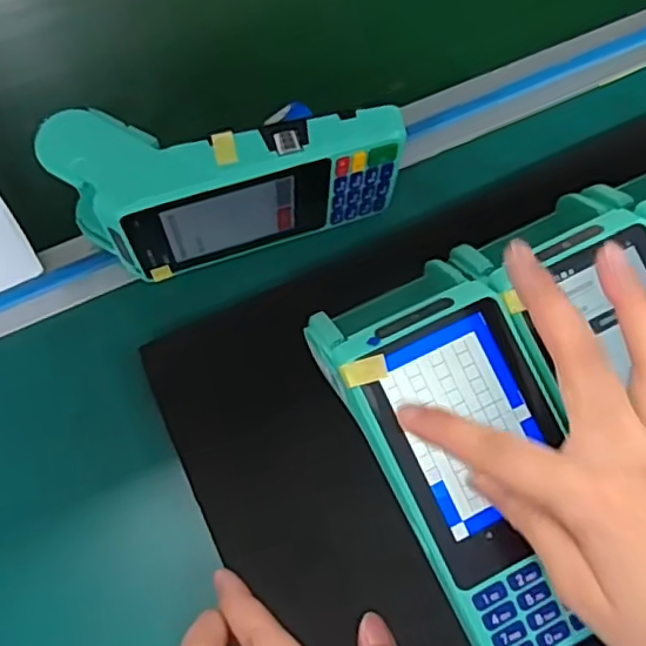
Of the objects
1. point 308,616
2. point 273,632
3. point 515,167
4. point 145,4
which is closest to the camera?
point 273,632

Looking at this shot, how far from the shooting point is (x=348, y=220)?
14.52 inches

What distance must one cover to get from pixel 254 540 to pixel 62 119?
20.9cm

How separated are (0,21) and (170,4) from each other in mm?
201

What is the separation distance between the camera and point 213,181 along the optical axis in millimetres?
301

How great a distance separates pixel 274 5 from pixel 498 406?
29.74 inches

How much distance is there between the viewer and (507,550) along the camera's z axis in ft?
0.882

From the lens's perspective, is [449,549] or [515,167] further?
[515,167]

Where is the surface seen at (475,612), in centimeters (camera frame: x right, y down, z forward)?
(6.0, 11.4, 26.4)

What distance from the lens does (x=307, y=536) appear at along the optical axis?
0.299 metres

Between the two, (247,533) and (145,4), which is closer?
(247,533)

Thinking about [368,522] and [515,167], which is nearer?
[368,522]

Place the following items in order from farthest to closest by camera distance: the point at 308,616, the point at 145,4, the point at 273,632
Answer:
the point at 145,4, the point at 308,616, the point at 273,632

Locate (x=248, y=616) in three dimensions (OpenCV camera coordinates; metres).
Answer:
(-0.030, 0.118, 0.270)

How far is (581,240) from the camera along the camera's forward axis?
293 mm

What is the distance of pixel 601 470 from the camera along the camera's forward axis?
225mm

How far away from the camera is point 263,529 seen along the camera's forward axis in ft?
0.981

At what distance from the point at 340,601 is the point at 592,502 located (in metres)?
0.124

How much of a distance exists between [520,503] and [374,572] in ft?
0.282

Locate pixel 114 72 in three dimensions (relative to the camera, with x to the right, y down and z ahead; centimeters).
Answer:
(-26.5, -31.9, 84.8)

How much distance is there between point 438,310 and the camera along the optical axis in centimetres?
28.2

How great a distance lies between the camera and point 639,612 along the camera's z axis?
215mm

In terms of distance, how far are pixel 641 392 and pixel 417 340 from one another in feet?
0.283
